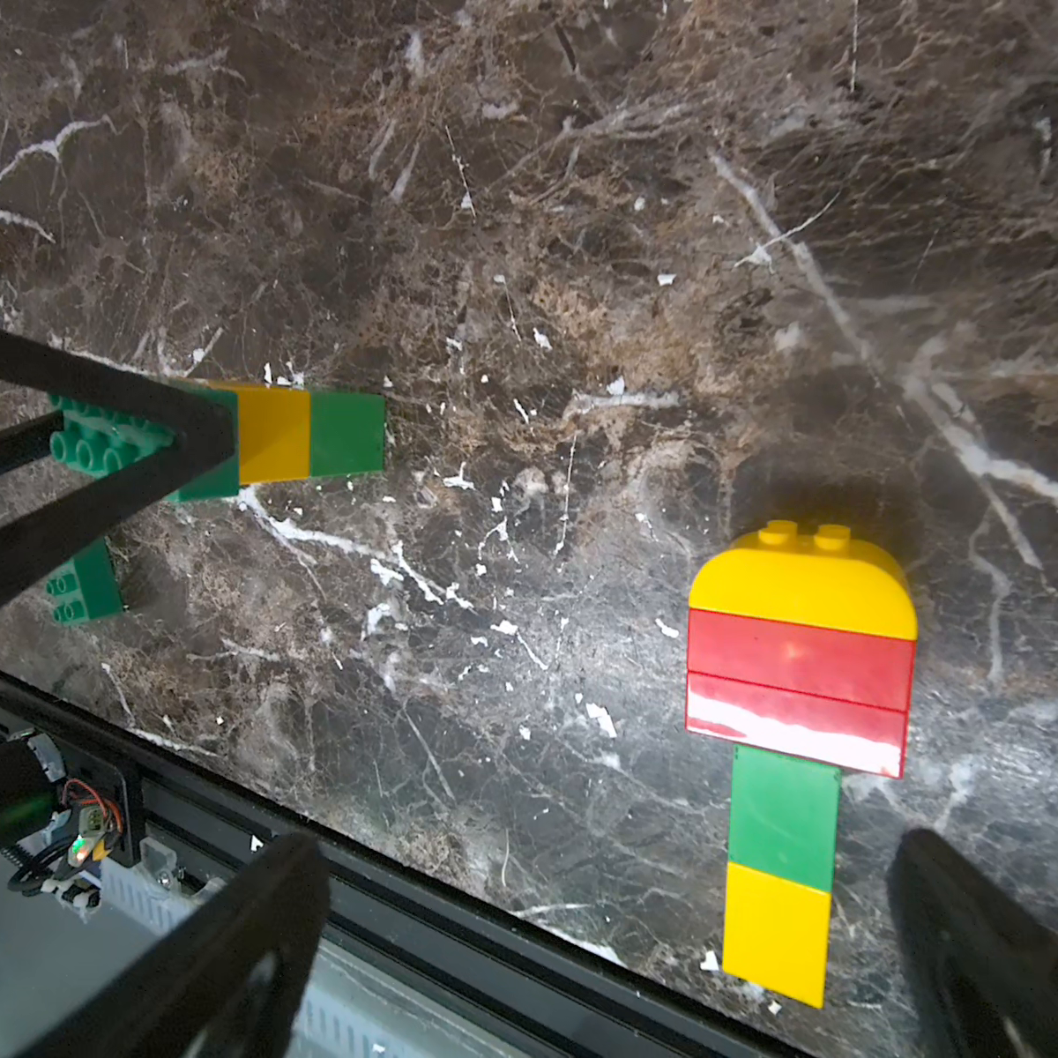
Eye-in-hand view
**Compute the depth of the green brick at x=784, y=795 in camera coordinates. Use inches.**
The depth is 7.1 inches.

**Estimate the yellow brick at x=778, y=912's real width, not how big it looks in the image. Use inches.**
I'd put it at 1.3 inches.

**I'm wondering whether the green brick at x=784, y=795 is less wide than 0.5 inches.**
Nope.

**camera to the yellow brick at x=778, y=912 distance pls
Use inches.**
Looks like 7.4 inches.

